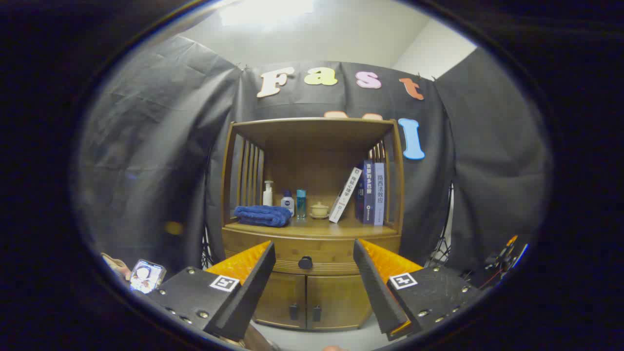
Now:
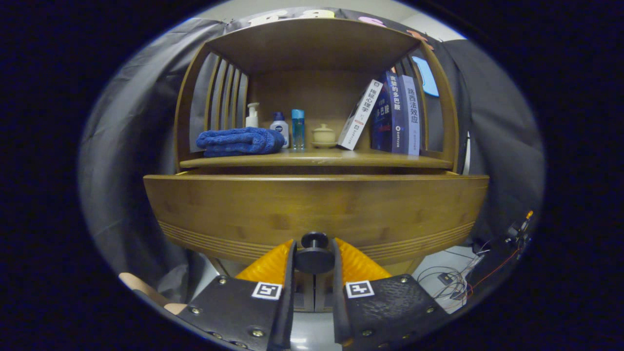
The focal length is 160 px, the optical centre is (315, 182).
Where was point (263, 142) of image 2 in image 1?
[278, 221]
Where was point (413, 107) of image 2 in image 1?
[380, 191]
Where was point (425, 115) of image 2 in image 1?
[388, 194]
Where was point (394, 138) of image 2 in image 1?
[365, 214]
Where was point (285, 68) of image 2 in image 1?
[292, 149]
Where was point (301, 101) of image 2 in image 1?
[303, 178]
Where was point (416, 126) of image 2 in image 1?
[381, 205]
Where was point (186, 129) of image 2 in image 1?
[227, 204]
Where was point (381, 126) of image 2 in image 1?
[360, 203]
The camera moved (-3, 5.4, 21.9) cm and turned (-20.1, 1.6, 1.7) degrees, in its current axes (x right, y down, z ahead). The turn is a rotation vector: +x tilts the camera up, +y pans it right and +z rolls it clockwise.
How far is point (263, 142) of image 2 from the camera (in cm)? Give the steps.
In image 1: (278, 221)
Lens distortion: too large to triangulate
Depth by eye ≈ 27.6 cm
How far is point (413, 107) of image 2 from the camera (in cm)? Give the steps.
In image 1: (380, 191)
Lens distortion: too large to triangulate
Depth by eye ≈ 29.8 cm
